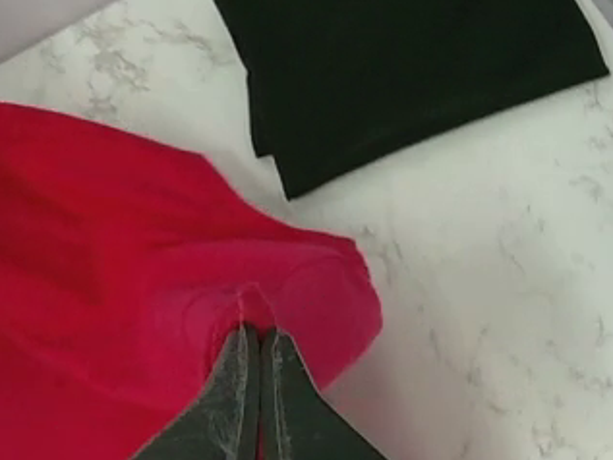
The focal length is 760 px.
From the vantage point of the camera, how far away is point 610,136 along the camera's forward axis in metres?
0.500

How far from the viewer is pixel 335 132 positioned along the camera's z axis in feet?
1.748

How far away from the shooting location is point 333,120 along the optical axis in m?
0.537

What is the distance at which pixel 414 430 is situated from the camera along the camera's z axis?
18.16 inches

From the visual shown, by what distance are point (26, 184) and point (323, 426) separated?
16.64 inches

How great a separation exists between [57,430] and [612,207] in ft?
1.307

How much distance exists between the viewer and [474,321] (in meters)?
0.477

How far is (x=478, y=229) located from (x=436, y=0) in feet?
0.573

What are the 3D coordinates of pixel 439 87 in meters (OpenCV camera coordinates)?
(0.091, -0.097, 0.524)

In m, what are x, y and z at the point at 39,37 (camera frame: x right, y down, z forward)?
(-0.242, -0.174, 0.675)

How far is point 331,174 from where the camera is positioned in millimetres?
528

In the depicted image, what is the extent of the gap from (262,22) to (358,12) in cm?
7.6

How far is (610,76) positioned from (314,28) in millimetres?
212

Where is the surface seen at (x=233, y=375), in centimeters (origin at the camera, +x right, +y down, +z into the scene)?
(-1.1, 2.3, 11.7)

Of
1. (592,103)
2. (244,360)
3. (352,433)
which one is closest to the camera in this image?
(352,433)

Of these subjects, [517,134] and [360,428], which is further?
[517,134]

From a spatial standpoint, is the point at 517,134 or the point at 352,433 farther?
the point at 517,134

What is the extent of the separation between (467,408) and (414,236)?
0.118 m

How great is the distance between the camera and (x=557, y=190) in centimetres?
49.5

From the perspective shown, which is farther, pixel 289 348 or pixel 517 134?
pixel 517 134

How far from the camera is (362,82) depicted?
54.3 centimetres

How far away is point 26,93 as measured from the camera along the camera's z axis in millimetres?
656

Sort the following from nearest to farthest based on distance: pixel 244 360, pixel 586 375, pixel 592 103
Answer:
1. pixel 244 360
2. pixel 586 375
3. pixel 592 103
